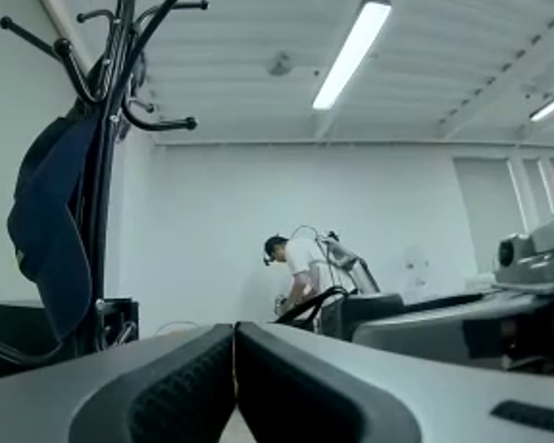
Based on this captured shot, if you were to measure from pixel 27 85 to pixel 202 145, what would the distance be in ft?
7.733

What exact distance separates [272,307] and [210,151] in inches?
76.39

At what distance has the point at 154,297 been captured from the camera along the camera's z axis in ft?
9.290

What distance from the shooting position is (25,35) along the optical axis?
29.3 centimetres

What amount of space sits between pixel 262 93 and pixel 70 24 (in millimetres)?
1894

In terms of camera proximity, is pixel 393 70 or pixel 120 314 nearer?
pixel 120 314

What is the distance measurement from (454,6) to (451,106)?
1.664m

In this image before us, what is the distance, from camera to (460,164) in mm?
3788

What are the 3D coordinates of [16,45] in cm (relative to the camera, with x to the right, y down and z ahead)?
(-122.5, -82.8, 88.7)

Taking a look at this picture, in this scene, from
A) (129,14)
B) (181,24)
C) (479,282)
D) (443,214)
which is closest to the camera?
(129,14)

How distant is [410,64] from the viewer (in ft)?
8.020

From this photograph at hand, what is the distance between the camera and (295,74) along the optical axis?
2511 millimetres

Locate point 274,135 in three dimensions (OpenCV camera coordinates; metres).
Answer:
(-0.021, -1.029, 3.384)

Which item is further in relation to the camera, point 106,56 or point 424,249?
point 424,249

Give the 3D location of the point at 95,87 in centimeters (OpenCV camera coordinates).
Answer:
(-25.8, -19.1, 33.6)

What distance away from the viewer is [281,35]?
79.28 inches

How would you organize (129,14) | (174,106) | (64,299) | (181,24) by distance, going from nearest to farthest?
1. (64,299)
2. (129,14)
3. (181,24)
4. (174,106)

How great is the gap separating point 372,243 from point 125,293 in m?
2.618

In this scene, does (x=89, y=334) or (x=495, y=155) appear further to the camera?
(x=495, y=155)

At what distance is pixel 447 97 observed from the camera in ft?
9.825

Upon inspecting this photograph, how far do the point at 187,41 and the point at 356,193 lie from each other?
249.8 cm

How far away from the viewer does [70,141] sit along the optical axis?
0.291 metres

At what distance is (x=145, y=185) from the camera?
2726 millimetres
